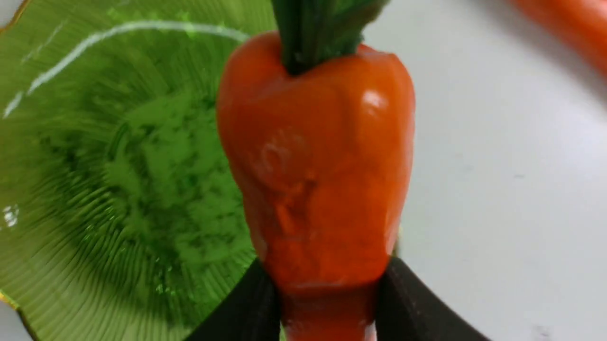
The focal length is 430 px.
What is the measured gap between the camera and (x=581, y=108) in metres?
0.24

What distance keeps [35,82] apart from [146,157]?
7.0cm

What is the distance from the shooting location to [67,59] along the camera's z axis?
24.0 centimetres

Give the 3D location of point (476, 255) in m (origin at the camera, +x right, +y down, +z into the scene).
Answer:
(0.098, 0.046, 0.257)

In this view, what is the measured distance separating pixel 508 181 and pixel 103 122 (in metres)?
0.24

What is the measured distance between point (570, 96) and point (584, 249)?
0.09 metres

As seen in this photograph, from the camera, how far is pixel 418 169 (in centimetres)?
25.6

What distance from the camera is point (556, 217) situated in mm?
251

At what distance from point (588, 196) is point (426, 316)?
213 millimetres

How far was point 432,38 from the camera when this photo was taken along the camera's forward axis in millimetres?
249

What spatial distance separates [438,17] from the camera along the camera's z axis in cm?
24.8

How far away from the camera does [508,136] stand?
9.82 inches

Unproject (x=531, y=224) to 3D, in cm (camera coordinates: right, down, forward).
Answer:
(12.8, 2.7, 25.2)

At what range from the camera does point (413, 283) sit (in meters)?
0.10

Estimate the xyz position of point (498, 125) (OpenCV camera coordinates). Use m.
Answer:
(0.107, -0.030, 0.249)

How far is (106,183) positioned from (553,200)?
26.6cm

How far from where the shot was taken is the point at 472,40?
0.25m

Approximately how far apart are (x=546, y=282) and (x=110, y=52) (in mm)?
285
